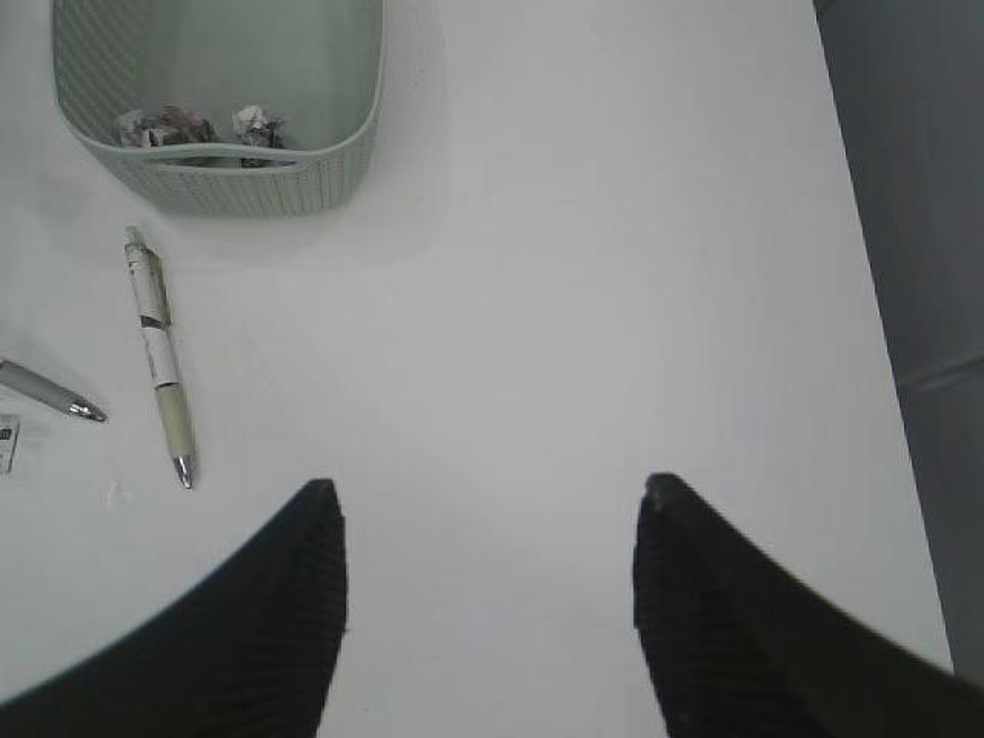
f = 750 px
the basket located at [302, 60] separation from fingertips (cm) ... 42.5
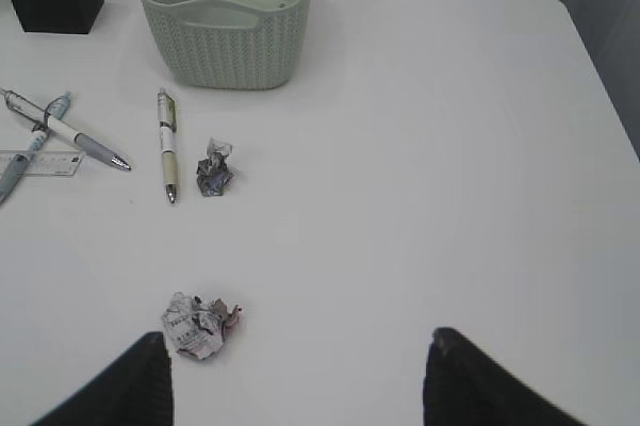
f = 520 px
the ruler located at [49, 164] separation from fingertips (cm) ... 39.6
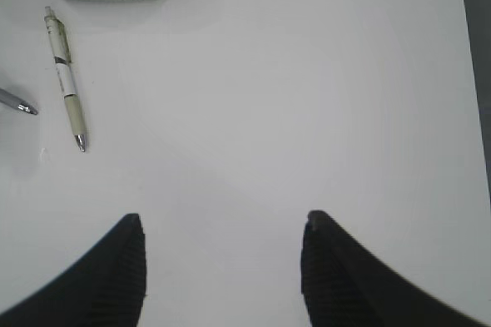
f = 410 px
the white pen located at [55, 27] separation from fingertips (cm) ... 35.4
